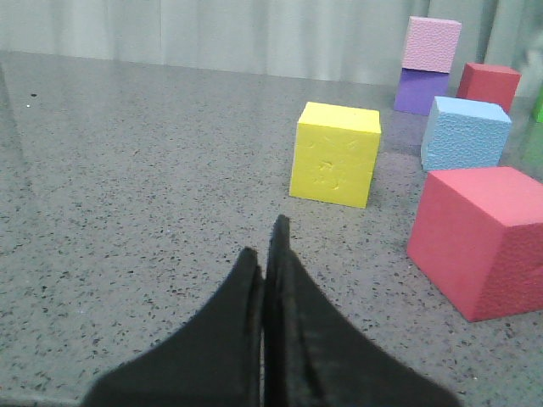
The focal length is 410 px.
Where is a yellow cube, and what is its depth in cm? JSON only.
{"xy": [335, 153], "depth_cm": 30.5}
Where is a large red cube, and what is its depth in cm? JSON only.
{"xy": [483, 240], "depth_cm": 20.7}
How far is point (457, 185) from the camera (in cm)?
22.9
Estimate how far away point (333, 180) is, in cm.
31.5
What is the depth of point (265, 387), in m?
0.101
